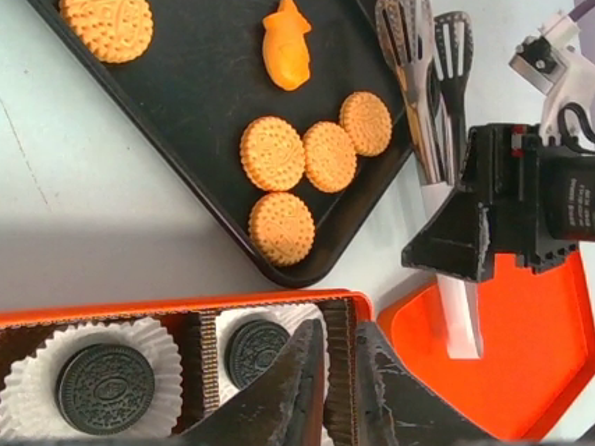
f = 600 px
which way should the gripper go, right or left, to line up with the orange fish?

Left.

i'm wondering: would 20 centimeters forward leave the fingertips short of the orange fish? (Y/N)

Y.

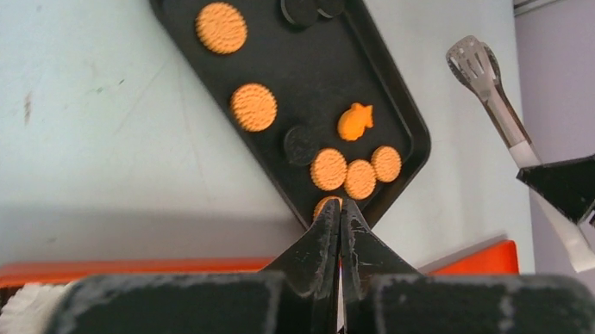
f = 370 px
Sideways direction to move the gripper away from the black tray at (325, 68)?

Right.

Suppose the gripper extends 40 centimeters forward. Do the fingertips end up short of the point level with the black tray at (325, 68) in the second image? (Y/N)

N.

